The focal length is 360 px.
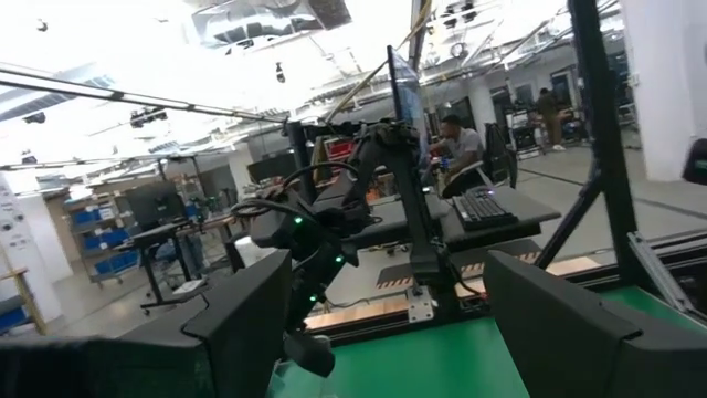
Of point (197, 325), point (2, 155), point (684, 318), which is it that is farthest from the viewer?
point (2, 155)

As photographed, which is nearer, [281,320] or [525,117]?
[281,320]

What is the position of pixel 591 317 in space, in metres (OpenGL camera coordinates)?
(0.043, -0.021, -0.065)

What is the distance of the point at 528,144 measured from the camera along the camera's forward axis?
5.397 metres

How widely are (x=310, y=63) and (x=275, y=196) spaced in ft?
17.013

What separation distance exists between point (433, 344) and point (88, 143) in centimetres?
609.0

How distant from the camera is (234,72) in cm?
512.6

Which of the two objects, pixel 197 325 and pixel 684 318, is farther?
pixel 684 318

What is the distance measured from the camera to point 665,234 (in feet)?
8.605

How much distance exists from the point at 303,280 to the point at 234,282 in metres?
0.376

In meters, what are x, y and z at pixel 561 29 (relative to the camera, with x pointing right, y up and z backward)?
(2.993, 2.525, -5.167)

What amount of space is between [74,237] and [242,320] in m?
6.651

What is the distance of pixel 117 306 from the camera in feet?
15.224

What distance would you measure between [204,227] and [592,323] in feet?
16.257

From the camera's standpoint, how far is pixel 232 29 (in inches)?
143.93

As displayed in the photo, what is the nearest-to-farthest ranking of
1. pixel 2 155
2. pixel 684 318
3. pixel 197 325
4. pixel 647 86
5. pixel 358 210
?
pixel 197 325 < pixel 358 210 < pixel 684 318 < pixel 647 86 < pixel 2 155

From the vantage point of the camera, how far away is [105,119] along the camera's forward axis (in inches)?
198.06

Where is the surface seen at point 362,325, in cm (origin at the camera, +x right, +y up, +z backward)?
(1.4, -27.7, -80.4)

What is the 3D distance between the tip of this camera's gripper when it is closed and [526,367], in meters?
0.044

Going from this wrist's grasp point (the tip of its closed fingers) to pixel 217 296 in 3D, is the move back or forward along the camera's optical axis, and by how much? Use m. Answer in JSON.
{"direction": "back", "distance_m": 0.037}

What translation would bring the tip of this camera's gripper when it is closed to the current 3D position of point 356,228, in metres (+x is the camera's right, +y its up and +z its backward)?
(-0.011, -0.017, -0.388)

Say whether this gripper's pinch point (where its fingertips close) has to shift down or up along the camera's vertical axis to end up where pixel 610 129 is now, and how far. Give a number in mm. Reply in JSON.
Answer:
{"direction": "up", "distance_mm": 151}

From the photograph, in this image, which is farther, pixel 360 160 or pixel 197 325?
pixel 360 160

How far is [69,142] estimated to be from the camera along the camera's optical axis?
5033 millimetres

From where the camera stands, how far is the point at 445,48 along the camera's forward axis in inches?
209.61

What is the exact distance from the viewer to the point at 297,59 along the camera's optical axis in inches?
203.60

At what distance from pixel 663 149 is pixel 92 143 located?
7068 millimetres
